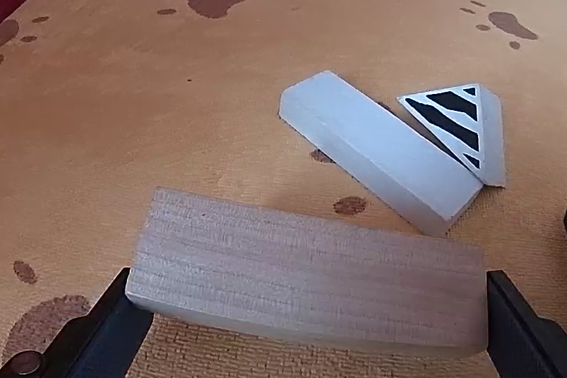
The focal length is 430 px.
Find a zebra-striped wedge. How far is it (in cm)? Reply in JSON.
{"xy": [462, 127], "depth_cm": 16.8}
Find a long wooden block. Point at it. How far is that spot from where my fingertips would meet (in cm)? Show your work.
Where the fingertips would meet: pixel (310, 266), depth ~ 13.1 cm
Long wooden block: pixel (308, 281), depth ~ 9.7 cm
Ahead = object depth - fingertip depth = 9.7 - 13.1 = -3.4 cm
Right of the fingertips ~ -0.1 cm
Down from the fingertips ~ -0.5 cm
Total distance = sqrt(ahead**2 + right**2 + down**2) = sqrt((-3.4)**2 + (-0.1)**2 + (-0.5)**2) = 3.4 cm
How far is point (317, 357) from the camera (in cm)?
12.2
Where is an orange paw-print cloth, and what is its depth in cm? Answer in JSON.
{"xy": [101, 113], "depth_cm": 18.7}
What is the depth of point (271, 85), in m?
0.213
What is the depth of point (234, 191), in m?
0.164
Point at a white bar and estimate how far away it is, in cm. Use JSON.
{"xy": [378, 158], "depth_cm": 16.5}
